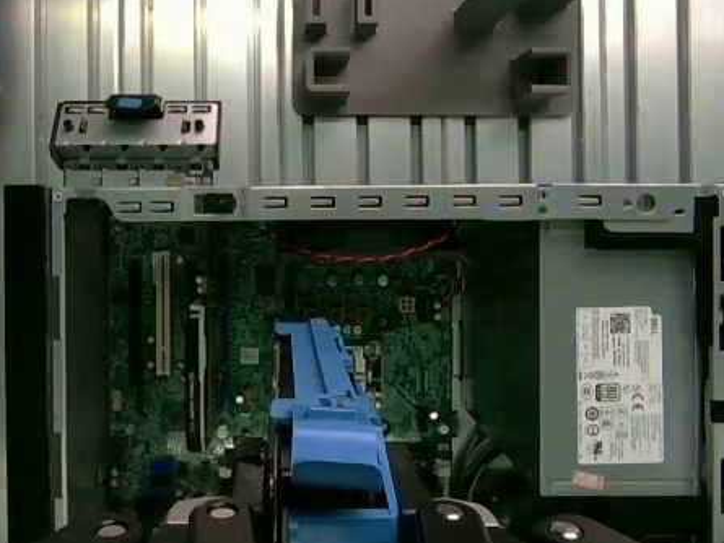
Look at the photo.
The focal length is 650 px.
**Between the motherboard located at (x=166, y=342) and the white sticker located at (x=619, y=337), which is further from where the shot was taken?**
The motherboard.

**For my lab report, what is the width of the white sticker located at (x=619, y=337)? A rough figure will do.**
0.04 metres.

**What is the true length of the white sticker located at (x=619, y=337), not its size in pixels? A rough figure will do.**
0.08 metres.

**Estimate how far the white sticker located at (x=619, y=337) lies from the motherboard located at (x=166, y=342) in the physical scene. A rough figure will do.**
0.28 metres.

